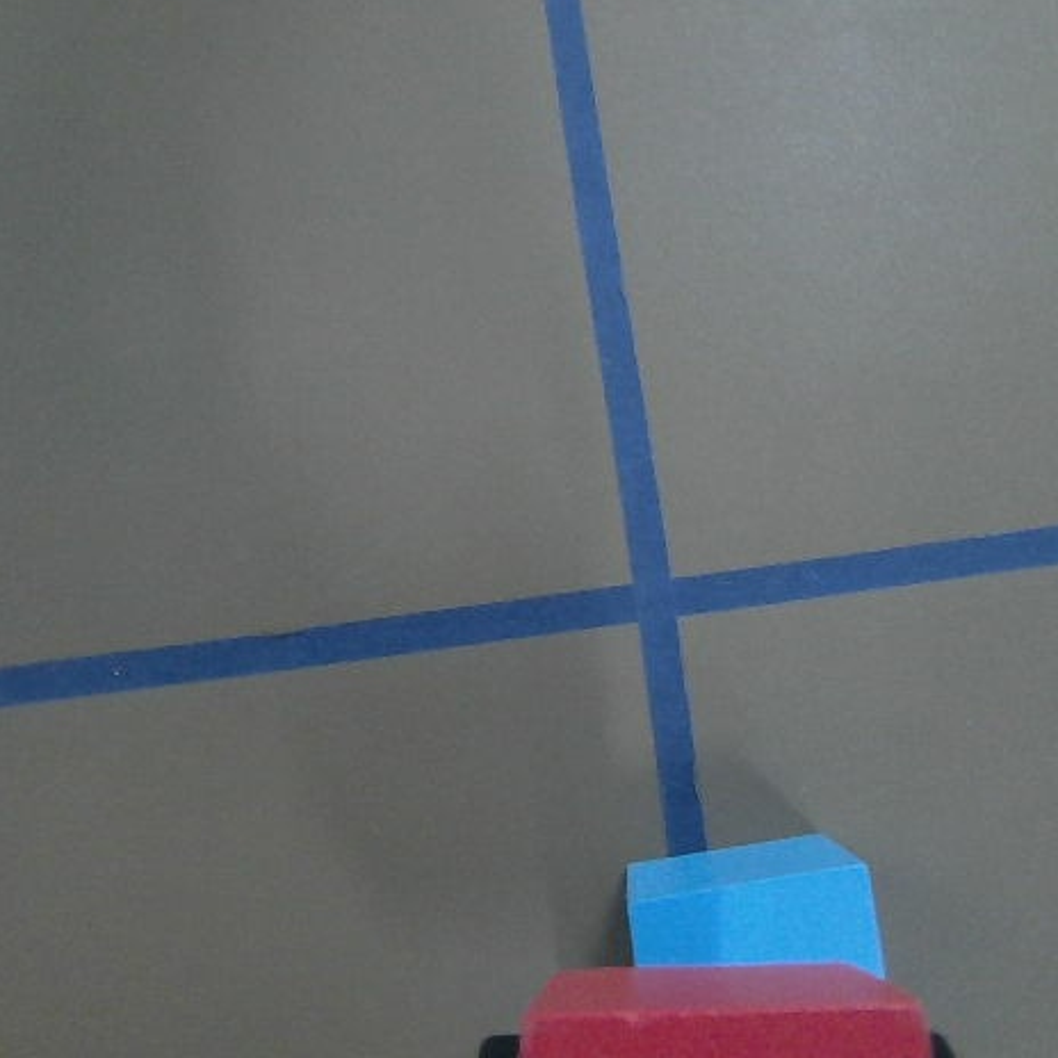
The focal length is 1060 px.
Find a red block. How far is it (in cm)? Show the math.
Position in the image: (726, 1013)
Endpoints: (530, 1011), (922, 1011)
Size in the image = 922 − 530 = 392 px
True size ≈ 5.5 cm
Distance from the camera = focal length × true size ÷ size in the image = 1060 × 5.5 ÷ 392 = 14.9 cm
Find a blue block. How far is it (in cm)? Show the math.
Position in the image: (751, 910)
Endpoints: (629, 895), (877, 907)
Size in the image = √((877 − 629)² + (907 − 895)²) = 248 px
True size ≈ 4.7 cm
Distance from the camera = focal length × true size ÷ size in the image = 1060 × 4.7 ÷ 248 = 20.1 cm
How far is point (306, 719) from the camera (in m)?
0.250
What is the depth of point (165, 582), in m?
0.254
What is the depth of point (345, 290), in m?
0.266
